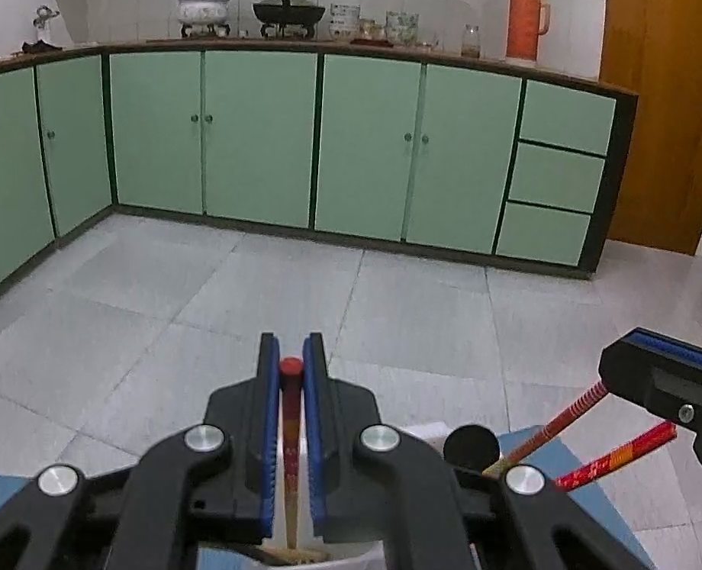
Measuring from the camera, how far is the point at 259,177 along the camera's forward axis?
178.4cm

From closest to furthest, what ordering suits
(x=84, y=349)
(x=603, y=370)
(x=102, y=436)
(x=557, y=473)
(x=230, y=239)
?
(x=603, y=370) < (x=557, y=473) < (x=102, y=436) < (x=84, y=349) < (x=230, y=239)

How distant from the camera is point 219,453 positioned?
76 millimetres

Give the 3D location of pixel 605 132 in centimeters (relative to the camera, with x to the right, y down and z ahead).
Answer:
(95.7, -52.5, 148.1)

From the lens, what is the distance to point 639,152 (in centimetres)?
199.1

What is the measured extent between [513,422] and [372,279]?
752mm

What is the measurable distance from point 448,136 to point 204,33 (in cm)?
111.7

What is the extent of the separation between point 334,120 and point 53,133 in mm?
1062

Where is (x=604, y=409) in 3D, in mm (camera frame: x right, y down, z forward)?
(726, 364, 1161)

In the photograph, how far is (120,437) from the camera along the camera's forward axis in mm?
928

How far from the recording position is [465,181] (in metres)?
1.667

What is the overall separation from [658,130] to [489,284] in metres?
1.305

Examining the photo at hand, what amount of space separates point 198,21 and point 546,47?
157.7cm

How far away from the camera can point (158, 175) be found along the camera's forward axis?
1843 millimetres

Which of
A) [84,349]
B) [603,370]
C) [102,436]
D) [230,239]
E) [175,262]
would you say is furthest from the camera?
[230,239]

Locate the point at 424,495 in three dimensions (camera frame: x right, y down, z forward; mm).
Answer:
(12, 33, 69)

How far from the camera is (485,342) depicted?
1.404 metres

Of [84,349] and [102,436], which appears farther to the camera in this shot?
[84,349]

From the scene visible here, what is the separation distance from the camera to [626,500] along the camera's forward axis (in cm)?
89.1

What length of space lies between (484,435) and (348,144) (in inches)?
60.46

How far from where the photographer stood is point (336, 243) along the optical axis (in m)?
1.903

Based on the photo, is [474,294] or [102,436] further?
[474,294]

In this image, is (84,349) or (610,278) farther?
(610,278)
